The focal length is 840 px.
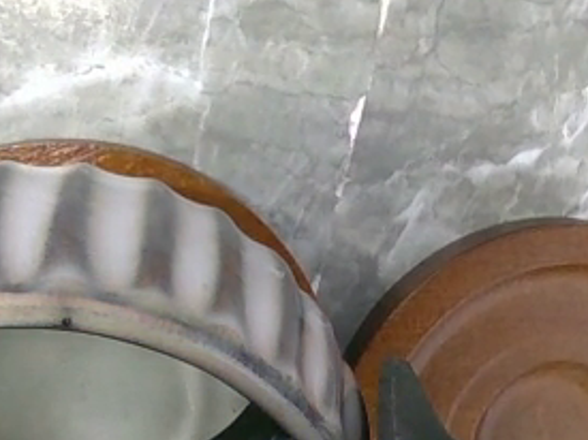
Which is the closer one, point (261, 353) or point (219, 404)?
point (261, 353)

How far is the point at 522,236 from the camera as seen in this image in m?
0.185

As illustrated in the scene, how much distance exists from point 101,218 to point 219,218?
1.9 cm

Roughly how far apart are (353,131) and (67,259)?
9.6cm

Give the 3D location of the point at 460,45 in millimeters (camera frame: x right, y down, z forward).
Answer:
(37, -39, 188)

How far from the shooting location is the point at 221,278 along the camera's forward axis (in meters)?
0.111

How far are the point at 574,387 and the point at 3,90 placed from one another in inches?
5.66

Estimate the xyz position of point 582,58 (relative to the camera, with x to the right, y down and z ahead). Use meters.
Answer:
(0.067, -0.038, 0.192)

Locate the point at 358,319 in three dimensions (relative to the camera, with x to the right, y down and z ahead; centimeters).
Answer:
(1.5, 2.3, 19.3)

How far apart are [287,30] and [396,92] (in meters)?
0.027

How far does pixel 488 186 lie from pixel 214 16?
0.235 feet

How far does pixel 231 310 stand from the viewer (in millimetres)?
106

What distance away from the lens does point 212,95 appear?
181 mm

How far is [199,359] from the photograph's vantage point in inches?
3.88

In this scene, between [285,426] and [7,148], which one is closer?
[285,426]

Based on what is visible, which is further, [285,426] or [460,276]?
[460,276]

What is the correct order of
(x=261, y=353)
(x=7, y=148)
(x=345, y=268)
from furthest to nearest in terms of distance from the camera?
(x=345, y=268) → (x=7, y=148) → (x=261, y=353)

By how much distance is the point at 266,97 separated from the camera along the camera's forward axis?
7.21 inches

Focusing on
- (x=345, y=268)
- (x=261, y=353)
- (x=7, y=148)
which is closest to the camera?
(x=261, y=353)

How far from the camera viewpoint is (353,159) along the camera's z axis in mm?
188

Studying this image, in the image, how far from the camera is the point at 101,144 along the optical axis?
17.3cm

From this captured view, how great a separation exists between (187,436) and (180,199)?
0.069 m

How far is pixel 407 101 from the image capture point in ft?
0.615
